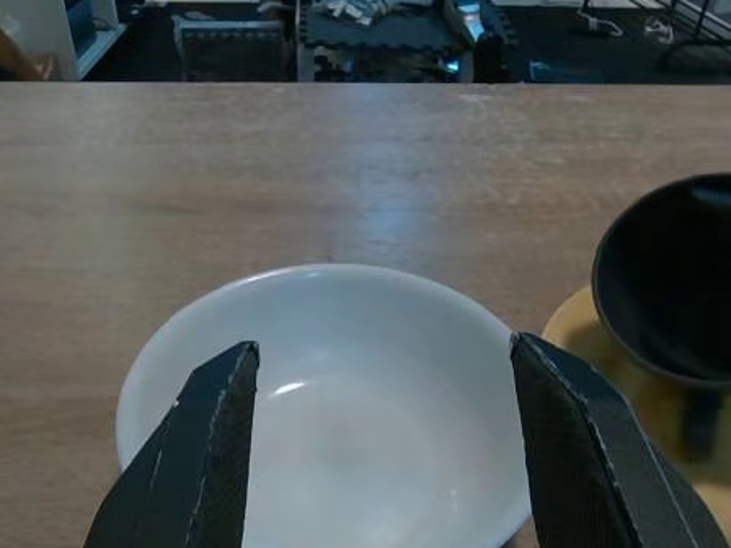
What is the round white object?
It is a shallow white bowl.

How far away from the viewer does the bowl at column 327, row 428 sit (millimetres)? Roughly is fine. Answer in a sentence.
The scene depth at the bowl at column 327, row 428 is 256 mm.

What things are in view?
A white bowl, a black cup or bowl, a round yellowish object beneath it, a wood-grain table, two dark gripper fingers and some background clutter are in view.

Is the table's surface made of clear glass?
No, the table has a brown wood-grain surface.

